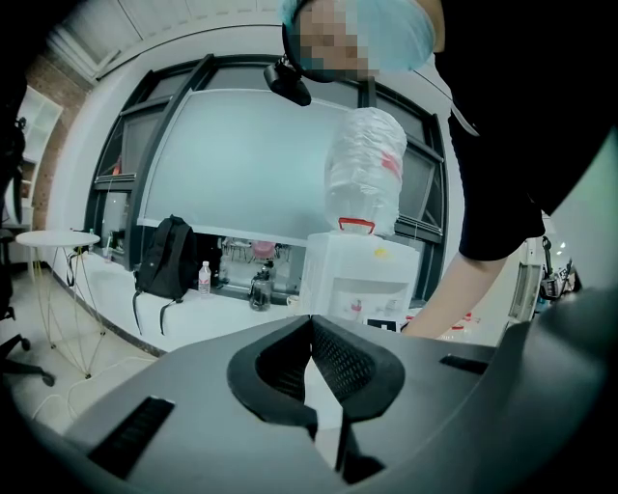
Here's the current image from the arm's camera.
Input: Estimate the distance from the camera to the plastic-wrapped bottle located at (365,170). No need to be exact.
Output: Somewhere near 370 millimetres.
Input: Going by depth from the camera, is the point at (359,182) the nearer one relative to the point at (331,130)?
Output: Yes.
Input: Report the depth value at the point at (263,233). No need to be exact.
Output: Depth: 991 millimetres.
